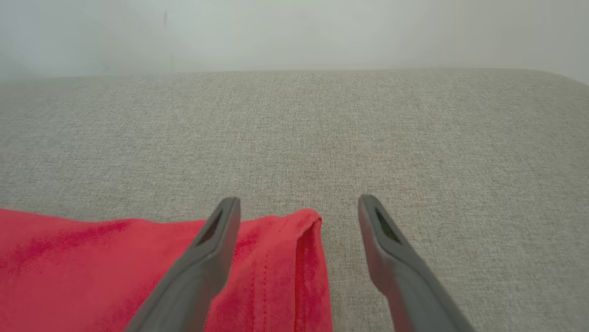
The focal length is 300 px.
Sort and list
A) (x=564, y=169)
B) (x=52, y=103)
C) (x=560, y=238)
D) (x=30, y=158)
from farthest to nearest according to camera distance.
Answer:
(x=52, y=103), (x=30, y=158), (x=564, y=169), (x=560, y=238)

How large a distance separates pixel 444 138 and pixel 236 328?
0.596 feet

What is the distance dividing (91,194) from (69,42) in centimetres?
36.2

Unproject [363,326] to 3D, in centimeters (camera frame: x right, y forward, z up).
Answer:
(3.1, 12.4, -7.2)

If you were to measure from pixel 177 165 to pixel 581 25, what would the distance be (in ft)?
1.673

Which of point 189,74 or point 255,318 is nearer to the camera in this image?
point 255,318

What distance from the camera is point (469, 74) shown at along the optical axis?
28.4 cm

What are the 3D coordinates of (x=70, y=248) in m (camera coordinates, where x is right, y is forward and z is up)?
(-0.119, 0.156, -0.044)

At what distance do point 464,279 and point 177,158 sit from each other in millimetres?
186

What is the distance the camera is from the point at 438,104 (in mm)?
242

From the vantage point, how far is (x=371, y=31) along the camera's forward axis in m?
0.395

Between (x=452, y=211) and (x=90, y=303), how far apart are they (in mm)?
194

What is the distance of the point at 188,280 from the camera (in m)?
0.073

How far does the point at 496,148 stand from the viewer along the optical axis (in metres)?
0.200

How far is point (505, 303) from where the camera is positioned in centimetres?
12.7

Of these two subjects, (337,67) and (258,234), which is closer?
(258,234)

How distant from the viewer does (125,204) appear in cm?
17.7

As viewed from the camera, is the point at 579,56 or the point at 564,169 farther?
the point at 579,56

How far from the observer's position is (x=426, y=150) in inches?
7.82

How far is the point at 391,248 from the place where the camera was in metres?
0.081

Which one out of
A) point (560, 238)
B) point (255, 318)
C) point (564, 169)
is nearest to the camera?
point (255, 318)

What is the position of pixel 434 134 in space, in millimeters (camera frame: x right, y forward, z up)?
(101, 211, 23)

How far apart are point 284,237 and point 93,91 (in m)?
0.246
